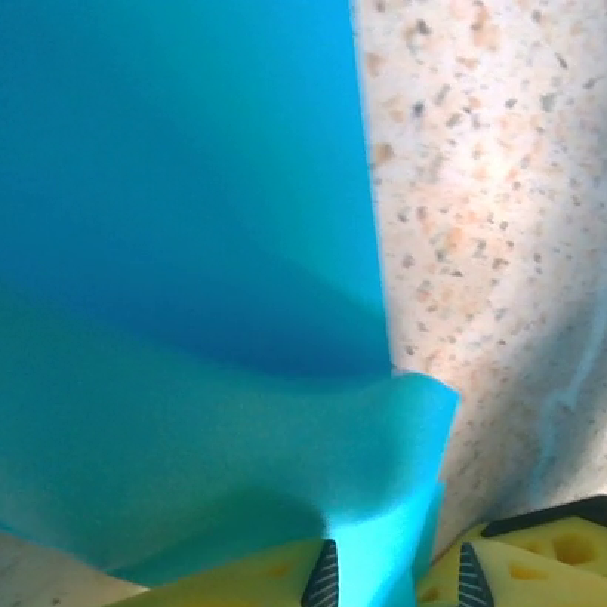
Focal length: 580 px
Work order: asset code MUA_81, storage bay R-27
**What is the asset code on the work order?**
The asset code is MUA_81.

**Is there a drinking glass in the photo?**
No, there is no drinking glass in view.

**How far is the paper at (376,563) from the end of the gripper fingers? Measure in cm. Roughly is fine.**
3

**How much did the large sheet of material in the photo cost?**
I can't tell from the photo what the sheet cost.

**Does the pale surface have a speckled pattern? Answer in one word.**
Yes

